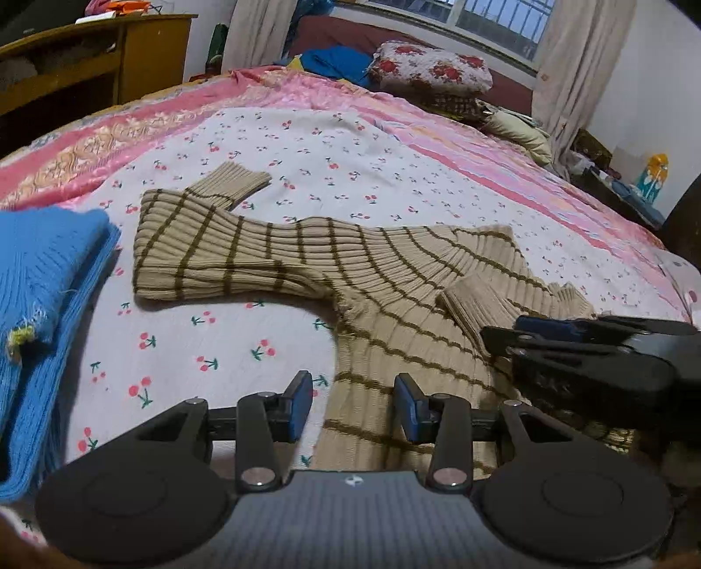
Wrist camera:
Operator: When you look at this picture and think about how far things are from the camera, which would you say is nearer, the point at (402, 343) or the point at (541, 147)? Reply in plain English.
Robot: The point at (402, 343), I think.
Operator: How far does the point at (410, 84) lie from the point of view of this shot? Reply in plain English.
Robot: Its depth is about 126.7 centimeters.
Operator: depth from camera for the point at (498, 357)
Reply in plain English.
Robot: I'd estimate 19.6 centimeters.
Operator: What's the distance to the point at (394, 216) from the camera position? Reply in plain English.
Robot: The depth is 31.6 centimeters.
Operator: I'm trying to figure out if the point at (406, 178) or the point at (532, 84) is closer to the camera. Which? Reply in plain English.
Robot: That's the point at (406, 178).
